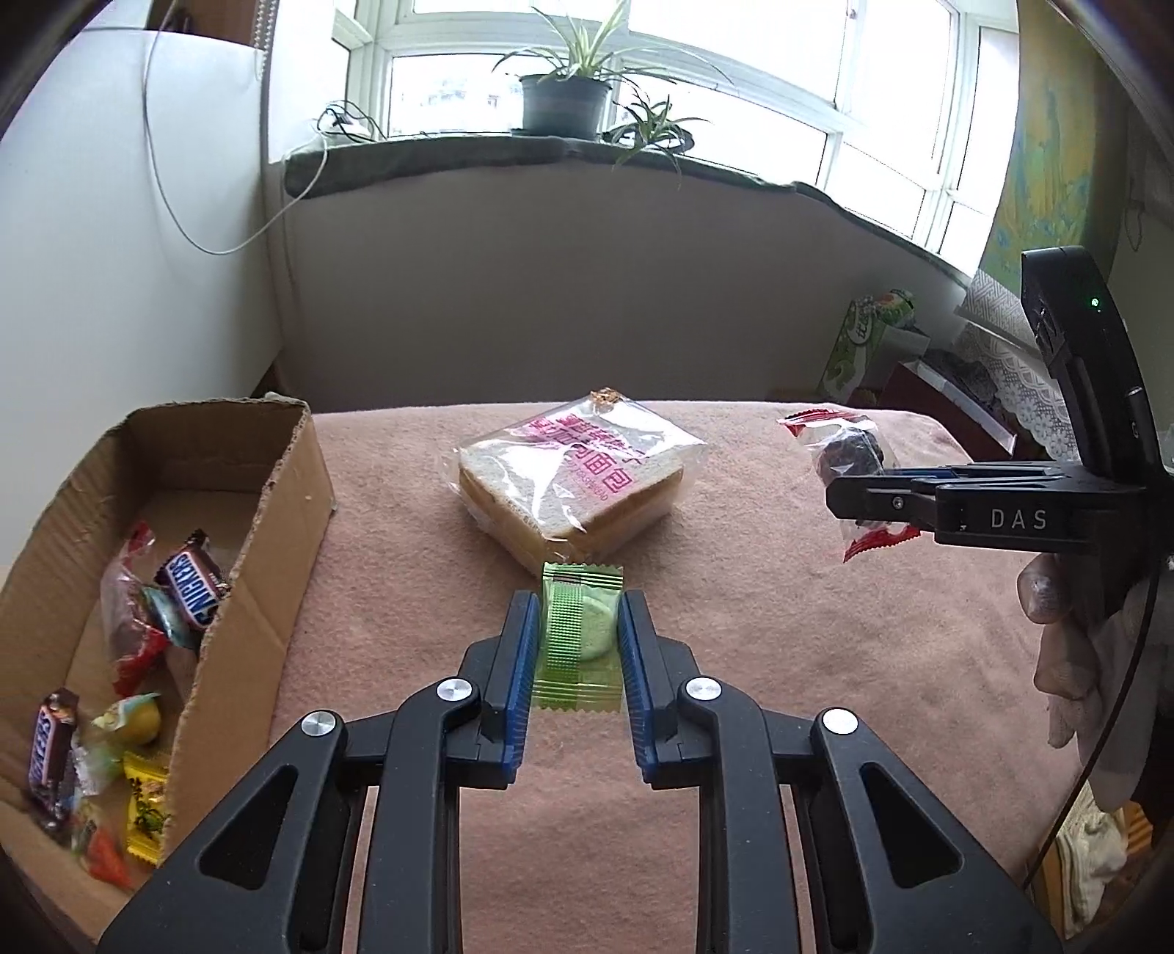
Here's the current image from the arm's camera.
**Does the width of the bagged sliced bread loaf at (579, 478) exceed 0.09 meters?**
Yes

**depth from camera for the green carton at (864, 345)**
0.786 meters

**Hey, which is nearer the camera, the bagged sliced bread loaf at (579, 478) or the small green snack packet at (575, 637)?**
The small green snack packet

